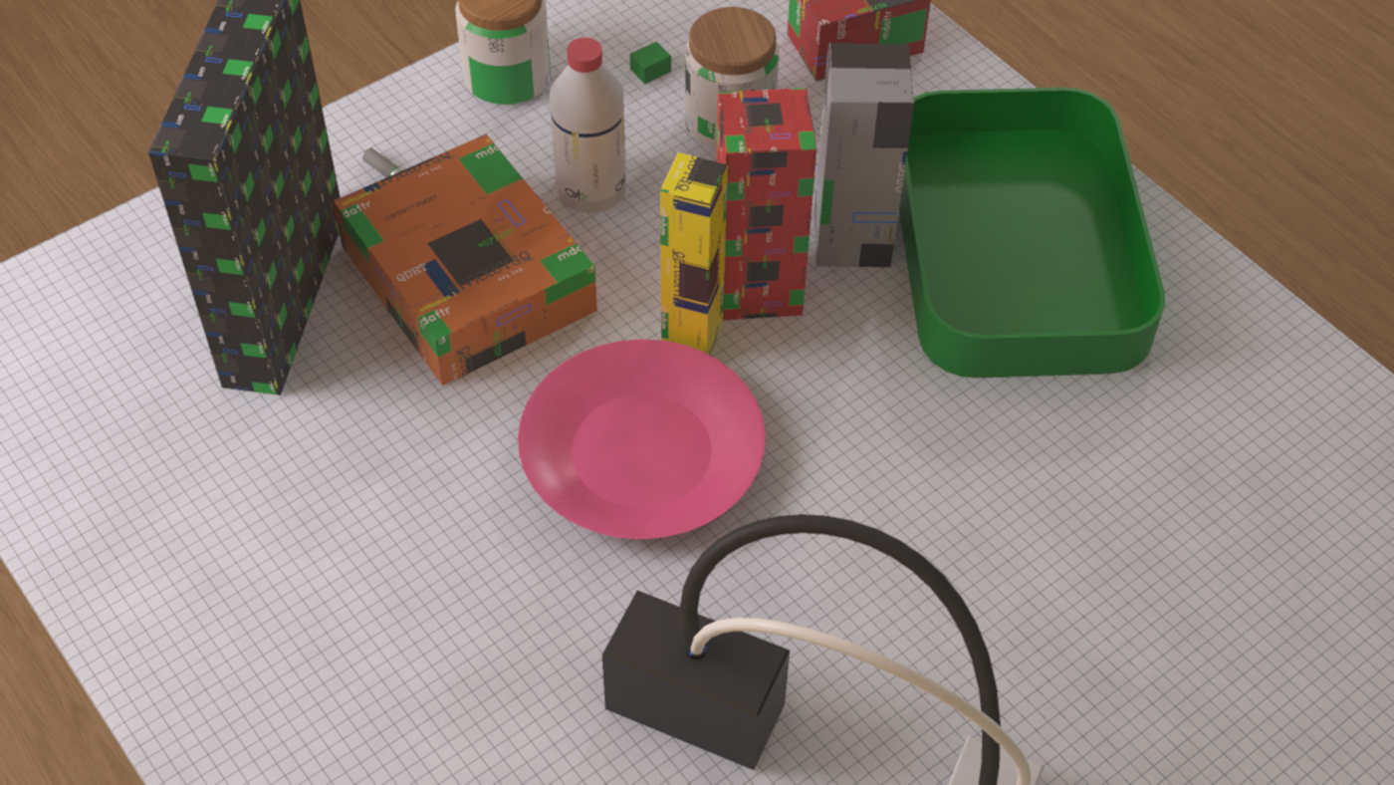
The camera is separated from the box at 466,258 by 1.59 meters.
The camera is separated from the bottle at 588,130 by 1.62 meters.
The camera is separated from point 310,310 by 1.63 meters.
